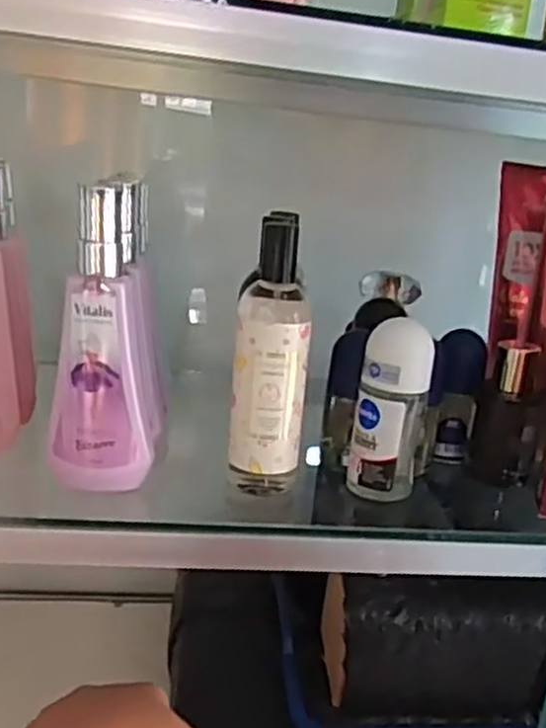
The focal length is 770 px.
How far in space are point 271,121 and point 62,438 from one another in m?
0.48

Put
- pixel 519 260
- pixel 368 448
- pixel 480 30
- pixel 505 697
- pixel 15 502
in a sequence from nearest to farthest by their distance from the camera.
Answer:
pixel 480 30, pixel 368 448, pixel 505 697, pixel 519 260, pixel 15 502

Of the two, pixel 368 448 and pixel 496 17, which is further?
pixel 368 448

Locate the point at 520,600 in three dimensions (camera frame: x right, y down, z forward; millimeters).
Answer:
(159, 151, 471)

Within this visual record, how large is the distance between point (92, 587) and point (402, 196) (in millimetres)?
497

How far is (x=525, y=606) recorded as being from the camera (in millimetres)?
470

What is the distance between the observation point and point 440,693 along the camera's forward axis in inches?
18.66

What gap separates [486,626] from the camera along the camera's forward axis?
0.46 meters

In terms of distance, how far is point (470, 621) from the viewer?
46.0cm

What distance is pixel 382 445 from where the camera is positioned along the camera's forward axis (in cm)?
43.3

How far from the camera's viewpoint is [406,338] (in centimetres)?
42.6

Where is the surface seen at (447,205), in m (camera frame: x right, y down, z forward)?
(0.175, -0.155, 0.778)

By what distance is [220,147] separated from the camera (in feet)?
2.66

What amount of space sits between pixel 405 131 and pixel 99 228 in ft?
1.50

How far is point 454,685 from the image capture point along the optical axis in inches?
18.57

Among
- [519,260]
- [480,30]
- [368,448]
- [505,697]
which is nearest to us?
[480,30]

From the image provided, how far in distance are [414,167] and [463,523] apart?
1.325ft

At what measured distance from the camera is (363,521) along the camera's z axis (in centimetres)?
45.2

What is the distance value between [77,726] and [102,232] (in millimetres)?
275

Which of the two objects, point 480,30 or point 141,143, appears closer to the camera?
point 480,30

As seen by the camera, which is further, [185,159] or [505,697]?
[185,159]

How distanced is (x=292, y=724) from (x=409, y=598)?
0.12 meters

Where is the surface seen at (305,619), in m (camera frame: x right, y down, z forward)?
(0.025, 0.198, 0.578)
